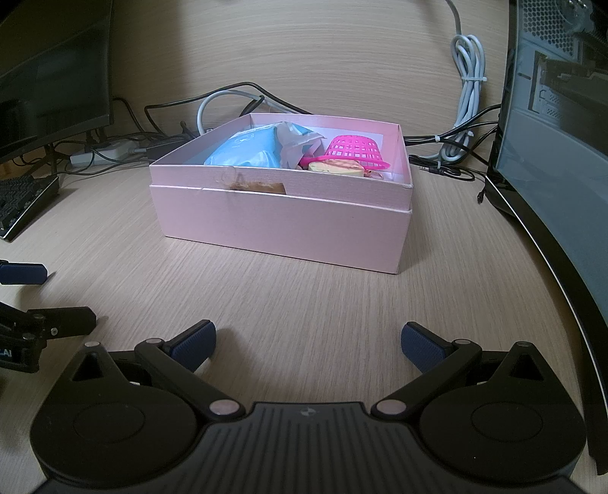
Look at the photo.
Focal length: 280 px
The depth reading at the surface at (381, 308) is 17 cm.
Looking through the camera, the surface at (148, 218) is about 26 cm away.
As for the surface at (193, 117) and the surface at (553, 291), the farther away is the surface at (193, 117).
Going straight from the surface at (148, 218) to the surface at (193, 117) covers 26 cm.
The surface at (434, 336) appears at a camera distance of 11 cm.
